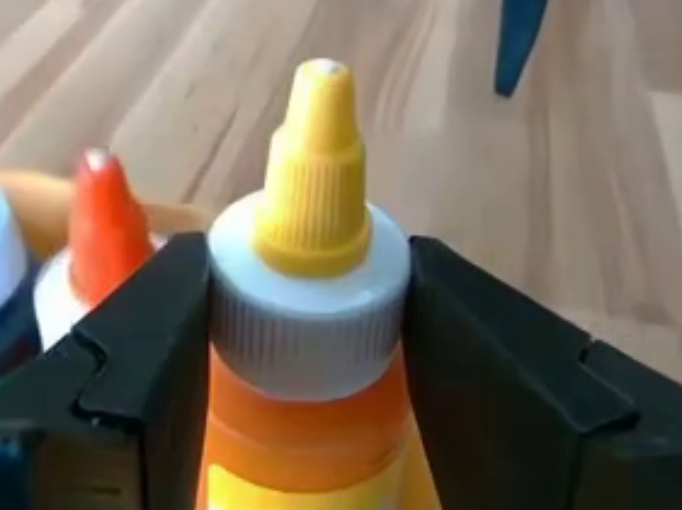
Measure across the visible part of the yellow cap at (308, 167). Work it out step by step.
Physical size ≈ 1.1 cm
Endpoints: (268, 167), (362, 167)
Apparent size = 362 − 268 = 94 px
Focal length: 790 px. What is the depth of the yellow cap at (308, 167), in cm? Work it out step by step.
Depth = focal length × physical size ÷ apparent size = 790 × 1.1 ÷ 94 = 9.2 cm
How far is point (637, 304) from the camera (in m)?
0.254
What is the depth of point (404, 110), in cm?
34.8
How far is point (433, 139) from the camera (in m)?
0.329
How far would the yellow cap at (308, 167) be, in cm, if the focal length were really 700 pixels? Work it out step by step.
Depth = focal length × physical size ÷ apparent size = 700 × 1.1 ÷ 94 = 8.2 cm
